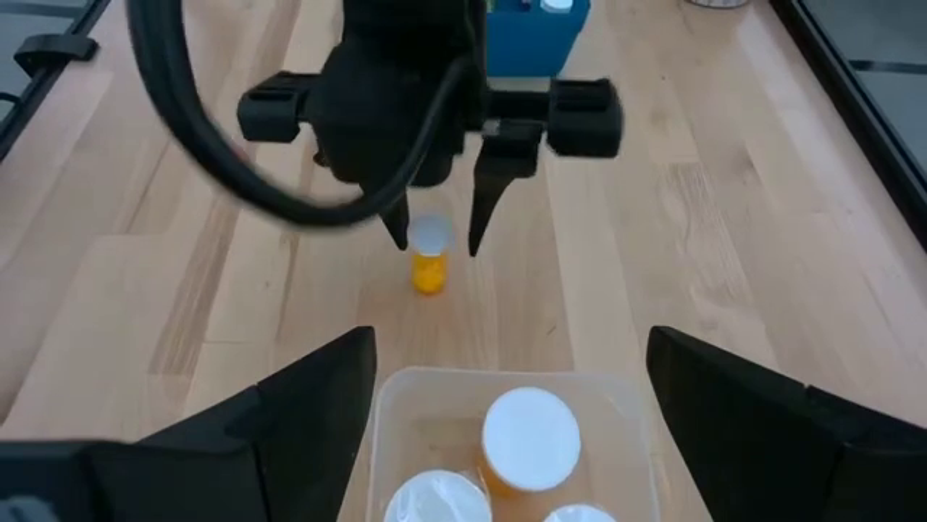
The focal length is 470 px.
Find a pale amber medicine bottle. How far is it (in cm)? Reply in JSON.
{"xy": [429, 229], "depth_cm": 27.2}
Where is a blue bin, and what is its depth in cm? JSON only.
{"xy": [532, 35], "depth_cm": 40.2}
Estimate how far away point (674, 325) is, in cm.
31.8
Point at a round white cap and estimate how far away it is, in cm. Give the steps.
Location: (532, 444)
Edge pixels: (531, 387), (531, 490)
Apparent size = 490 − 387 = 103 px
Real size ≈ 4.4 cm
Depth = focal length × real size ÷ apparent size = 470 × 4.4 ÷ 103 = 20.1 cm
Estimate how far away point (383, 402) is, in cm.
27.7
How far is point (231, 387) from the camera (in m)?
0.276
